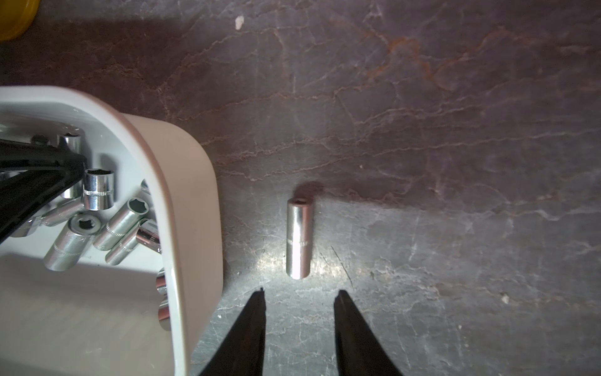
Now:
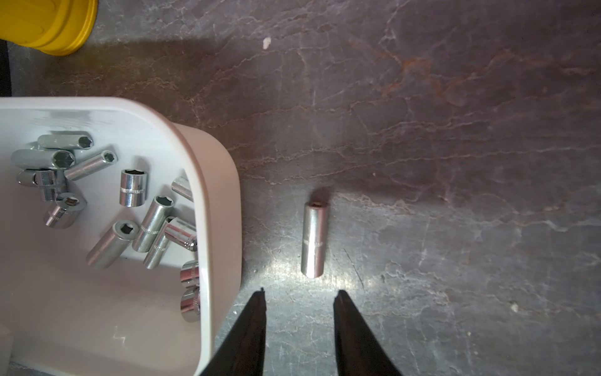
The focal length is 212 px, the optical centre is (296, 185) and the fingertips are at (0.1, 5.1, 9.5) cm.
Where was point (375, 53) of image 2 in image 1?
[360, 32]
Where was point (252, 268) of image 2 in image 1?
[235, 270]
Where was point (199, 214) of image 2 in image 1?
[161, 214]
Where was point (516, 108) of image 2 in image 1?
[509, 92]
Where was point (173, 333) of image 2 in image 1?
[150, 343]
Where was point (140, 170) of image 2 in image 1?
[106, 169]
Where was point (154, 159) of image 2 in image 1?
[120, 156]
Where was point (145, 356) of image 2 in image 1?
[117, 371]
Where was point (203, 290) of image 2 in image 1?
[172, 298]
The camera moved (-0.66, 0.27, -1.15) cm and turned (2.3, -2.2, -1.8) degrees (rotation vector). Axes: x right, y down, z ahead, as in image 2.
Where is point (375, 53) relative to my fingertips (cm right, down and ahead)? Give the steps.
Same point in image 1: (360, 32)
Lens distortion: small
Without the rotation = (360, 32) rotated by (-2.3, 2.2, 1.8) degrees = (372, 45)
Parallax in y = 45 − 53 = -8 px, too small to triangulate
Depth ≈ 13.4 cm
Right of the camera ≈ 5.0 cm
Down from the camera ≈ -7.8 cm
From the fingertips = (right, down, depth) − fingertips = (5.0, -7.8, 13.4) − (0.1, 5.1, 9.5) = (4.9, -12.9, 3.9) cm
If I closed now, would that point be between the fingertips? no
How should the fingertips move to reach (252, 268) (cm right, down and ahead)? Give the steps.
Same point in image 1: (235, 270)
Lens distortion: small
Without the rotation = (235, 270) rotated by (-2.3, 2.2, 1.8) degrees = (240, 277)
Parallax in x = 240 − 252 = -12 px
Pixels from centre = 240 − 296 = -56 px
Depth = (focal length × move right − pixels from centre × move ahead) ÷ parallax = (212 × (-0.66) − (-56) × (-1.15)) ÷ (-12) = (-139.92 − 64.4) ÷ (-12) = -204.32 ÷ (-12) = 17.0 cm
Right of the camera ≈ -3.6 cm
Down from the camera ≈ 6.2 cm
From the fingertips = (right, down, depth) − fingertips = (-3.6, 6.2, 17.0) − (0.1, 5.1, 9.5) = (-3.7, 1.1, 7.5) cm
If I closed now, would that point be between the fingertips? no
